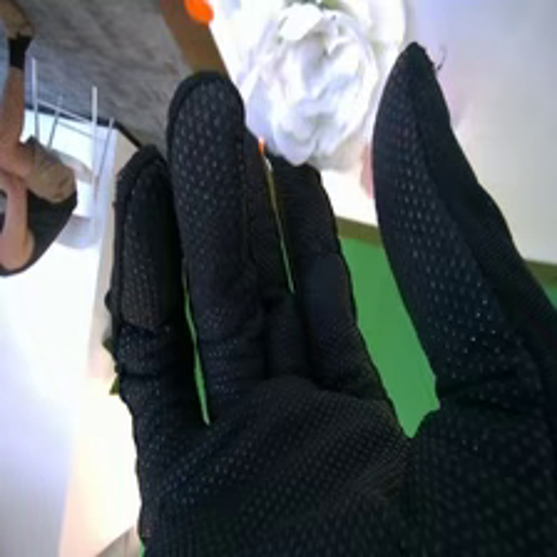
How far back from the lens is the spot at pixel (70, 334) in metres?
2.16
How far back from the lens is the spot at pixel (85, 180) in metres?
2.13
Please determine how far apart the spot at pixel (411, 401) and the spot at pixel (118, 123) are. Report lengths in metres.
2.38
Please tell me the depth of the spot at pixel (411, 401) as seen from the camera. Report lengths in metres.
0.63
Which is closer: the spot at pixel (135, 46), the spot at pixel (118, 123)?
spot at pixel (135, 46)
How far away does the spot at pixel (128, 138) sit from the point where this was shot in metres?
2.33
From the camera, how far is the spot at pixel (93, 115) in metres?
2.13
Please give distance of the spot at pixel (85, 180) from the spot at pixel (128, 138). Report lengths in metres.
0.38
